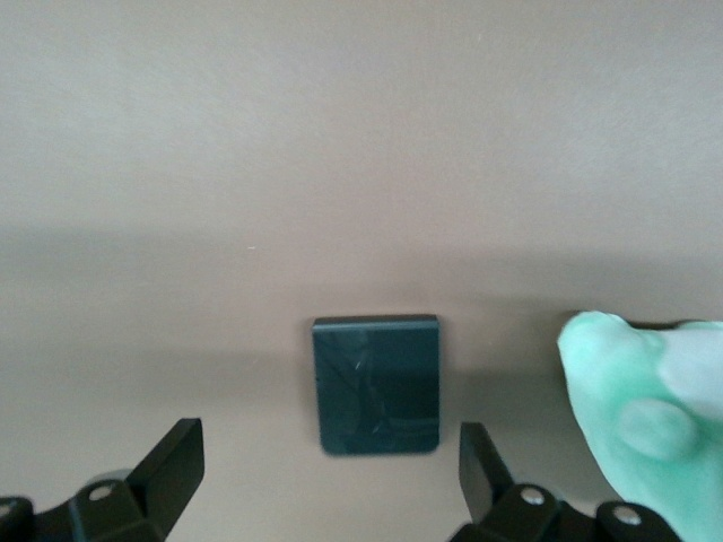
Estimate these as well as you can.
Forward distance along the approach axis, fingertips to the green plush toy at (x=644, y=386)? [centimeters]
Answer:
1.9
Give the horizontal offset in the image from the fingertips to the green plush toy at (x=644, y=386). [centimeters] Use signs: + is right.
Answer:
12.9
